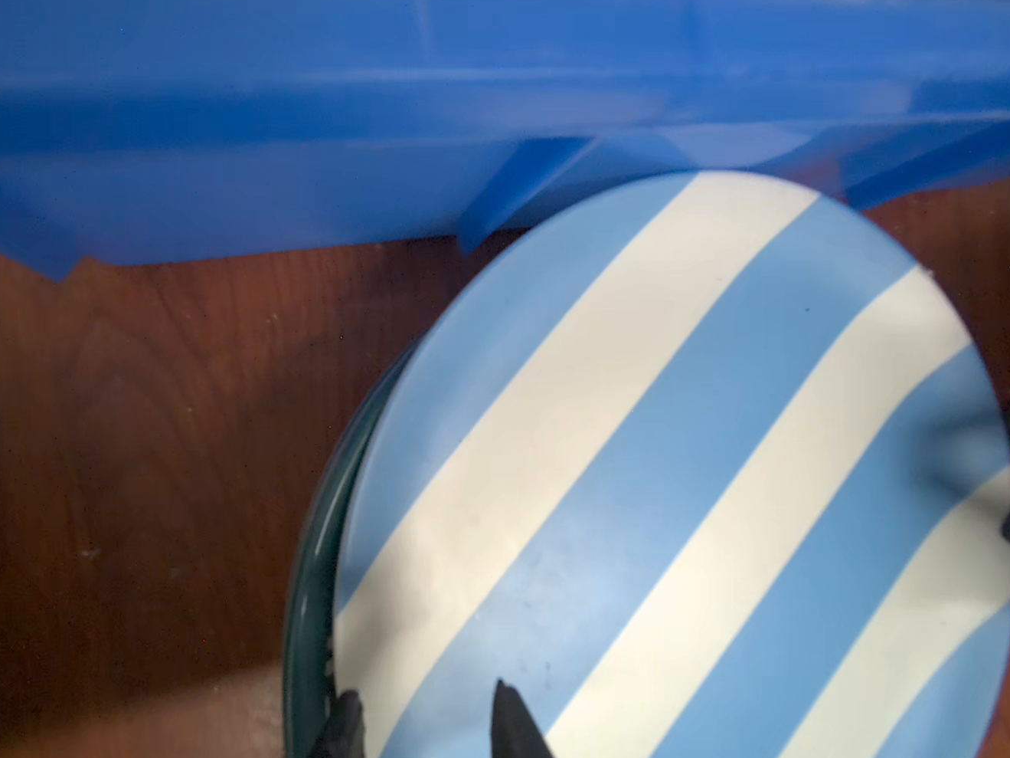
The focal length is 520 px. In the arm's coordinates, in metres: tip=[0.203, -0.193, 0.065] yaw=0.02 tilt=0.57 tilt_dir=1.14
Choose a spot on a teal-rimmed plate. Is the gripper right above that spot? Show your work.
Teal-rimmed plate: pixel (308, 577)
Where the gripper would land: (400, 666)
Gap right in the picture ≈ -0.020 m
Gap up in the picture ≈ 0.018 m
Picture right, in the arm's axes = (cos(yaw), sin(yaw)) = (cos(0.02), sin(0.02)) = (1.000, 0.020)
Picture up, in the arm's axes = (-sin(yaw), cos(yaw)) = (-0.020, 1.000)
Move = gap right * picture right + gap up * picture up = -0.020 * (1.000, 0.020) + 0.018 * (-0.020, 1.000) = (-0.020, 0.018) m
Goal = tip + move = (0.203, -0.193) + (-0.020, 0.018) = (0.183, -0.175) m
Distance to move = sqrt((-0.020)^2 + 0.018^2) = 0.027 m
Lined up (within 0.02 m)? 0.027 >= 0.02, so no
